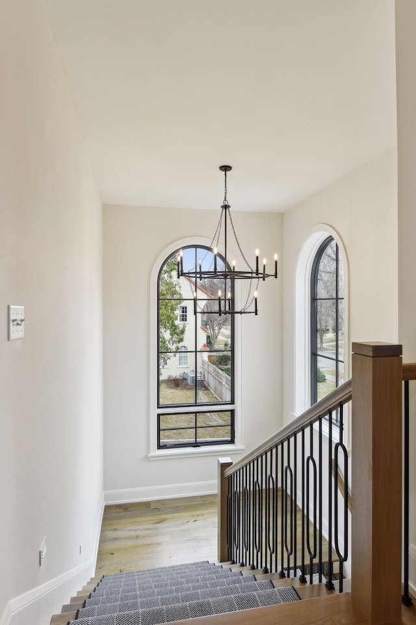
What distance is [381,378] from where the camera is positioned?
1.16m

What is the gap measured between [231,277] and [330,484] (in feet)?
5.89

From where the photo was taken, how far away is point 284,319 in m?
4.83

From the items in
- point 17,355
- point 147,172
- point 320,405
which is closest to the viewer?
point 17,355

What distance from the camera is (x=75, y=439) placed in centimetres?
239

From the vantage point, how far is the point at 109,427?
4.48 metres

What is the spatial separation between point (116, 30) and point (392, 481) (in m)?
2.02

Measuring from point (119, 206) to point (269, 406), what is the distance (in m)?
2.98

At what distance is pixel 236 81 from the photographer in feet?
6.77

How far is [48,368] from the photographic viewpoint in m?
1.71

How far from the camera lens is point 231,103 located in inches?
90.0

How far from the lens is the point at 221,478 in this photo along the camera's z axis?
3.06m

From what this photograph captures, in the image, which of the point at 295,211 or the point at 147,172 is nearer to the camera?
the point at 147,172

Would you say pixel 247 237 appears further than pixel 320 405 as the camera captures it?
Yes

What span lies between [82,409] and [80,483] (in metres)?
0.48

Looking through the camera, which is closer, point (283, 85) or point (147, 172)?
point (283, 85)

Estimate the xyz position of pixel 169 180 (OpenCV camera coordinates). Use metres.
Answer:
(-0.35, -1.22, 3.64)

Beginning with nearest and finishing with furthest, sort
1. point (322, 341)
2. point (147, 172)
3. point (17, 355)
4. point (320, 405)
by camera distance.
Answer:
point (17, 355)
point (320, 405)
point (147, 172)
point (322, 341)

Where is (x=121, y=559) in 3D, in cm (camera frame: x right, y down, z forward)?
(-77, 219, 349)

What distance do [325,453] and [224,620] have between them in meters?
2.92

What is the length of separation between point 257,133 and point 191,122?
0.46 metres

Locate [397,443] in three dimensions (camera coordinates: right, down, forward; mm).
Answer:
(559, 385, 1162)

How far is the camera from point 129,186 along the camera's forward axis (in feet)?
12.5
